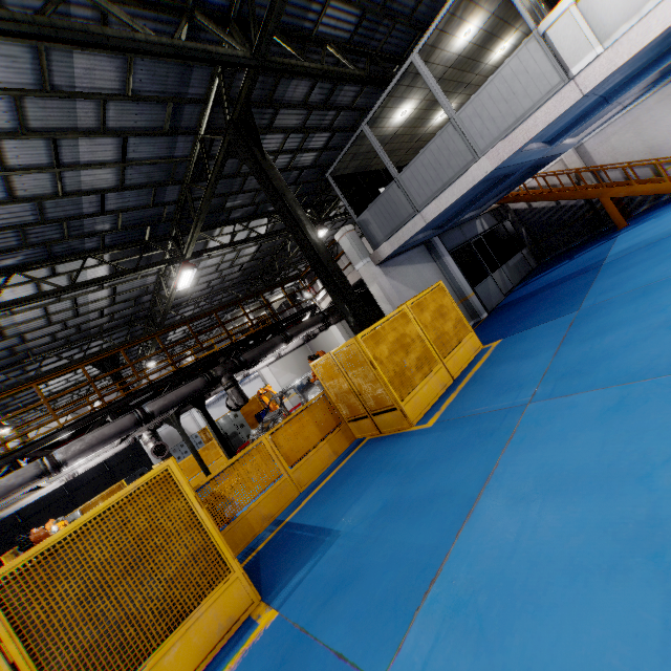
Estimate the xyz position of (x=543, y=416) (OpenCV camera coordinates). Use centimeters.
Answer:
(284, 111, 457)

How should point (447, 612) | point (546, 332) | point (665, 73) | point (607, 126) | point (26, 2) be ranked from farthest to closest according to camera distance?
1. point (607, 126)
2. point (665, 73)
3. point (546, 332)
4. point (26, 2)
5. point (447, 612)

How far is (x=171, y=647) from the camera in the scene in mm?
3844

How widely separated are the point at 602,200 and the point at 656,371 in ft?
44.6

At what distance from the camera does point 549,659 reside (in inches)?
82.0

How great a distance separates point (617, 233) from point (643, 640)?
16.1m

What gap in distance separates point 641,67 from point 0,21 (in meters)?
12.2

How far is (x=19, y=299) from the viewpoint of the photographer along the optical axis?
31.1 ft

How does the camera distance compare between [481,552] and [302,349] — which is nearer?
[481,552]

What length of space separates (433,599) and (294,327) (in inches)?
396

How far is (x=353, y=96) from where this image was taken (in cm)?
1161

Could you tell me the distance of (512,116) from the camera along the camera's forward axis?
725 centimetres

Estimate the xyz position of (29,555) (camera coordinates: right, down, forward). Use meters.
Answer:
(-3.18, 2.29, 3.49)

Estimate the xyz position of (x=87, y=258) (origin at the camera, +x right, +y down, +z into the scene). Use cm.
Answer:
(-803, -249, 1086)

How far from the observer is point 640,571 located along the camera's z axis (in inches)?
88.0

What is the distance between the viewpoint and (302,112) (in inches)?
426

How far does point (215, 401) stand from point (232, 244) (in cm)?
2316

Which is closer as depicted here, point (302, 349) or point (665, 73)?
point (665, 73)

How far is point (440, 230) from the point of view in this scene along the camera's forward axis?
1267cm

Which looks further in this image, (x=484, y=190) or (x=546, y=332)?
(x=484, y=190)

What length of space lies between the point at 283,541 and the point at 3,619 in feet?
11.3

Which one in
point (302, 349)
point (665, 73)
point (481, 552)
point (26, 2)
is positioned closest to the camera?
point (481, 552)

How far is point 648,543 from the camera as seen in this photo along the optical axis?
2.36m
